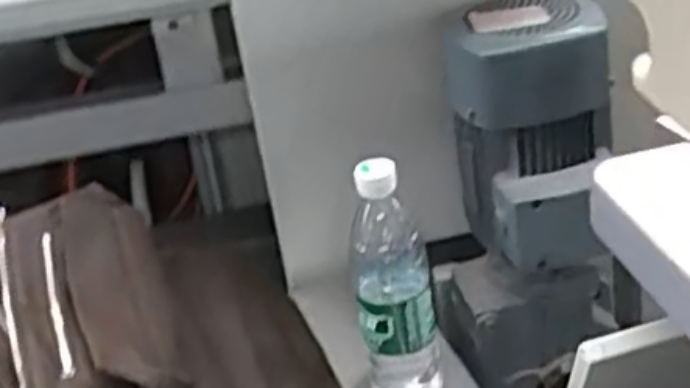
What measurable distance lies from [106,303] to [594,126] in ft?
1.479

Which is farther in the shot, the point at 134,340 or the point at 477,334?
the point at 477,334

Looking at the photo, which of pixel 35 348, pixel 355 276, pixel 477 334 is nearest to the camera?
pixel 35 348

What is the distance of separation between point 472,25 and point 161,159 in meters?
0.910

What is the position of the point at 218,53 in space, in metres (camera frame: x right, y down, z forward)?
(-0.129, -0.145, 1.022)

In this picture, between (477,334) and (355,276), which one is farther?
(477,334)

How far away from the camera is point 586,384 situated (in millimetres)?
701

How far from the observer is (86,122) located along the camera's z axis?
104.0 centimetres

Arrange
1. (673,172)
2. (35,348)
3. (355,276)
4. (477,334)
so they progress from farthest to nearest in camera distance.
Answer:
(477,334) → (355,276) → (35,348) → (673,172)

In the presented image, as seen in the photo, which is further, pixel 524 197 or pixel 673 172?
pixel 524 197

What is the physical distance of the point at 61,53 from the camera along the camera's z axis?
1.380 m

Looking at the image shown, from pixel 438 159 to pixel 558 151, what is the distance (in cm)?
14.5

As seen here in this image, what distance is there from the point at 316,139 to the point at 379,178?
0.817 ft

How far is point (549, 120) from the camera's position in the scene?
2.951ft

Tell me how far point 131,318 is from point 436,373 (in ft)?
0.883

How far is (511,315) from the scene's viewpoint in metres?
0.955

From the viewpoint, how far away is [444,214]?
1.046 m

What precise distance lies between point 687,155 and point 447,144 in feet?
1.086

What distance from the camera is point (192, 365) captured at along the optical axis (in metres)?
0.832

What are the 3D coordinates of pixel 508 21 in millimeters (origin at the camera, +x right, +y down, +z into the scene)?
(145, -154, 857)

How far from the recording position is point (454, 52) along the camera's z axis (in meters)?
0.880

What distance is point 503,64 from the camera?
0.856 metres

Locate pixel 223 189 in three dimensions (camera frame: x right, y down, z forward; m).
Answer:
(-0.195, -0.008, 1.617)
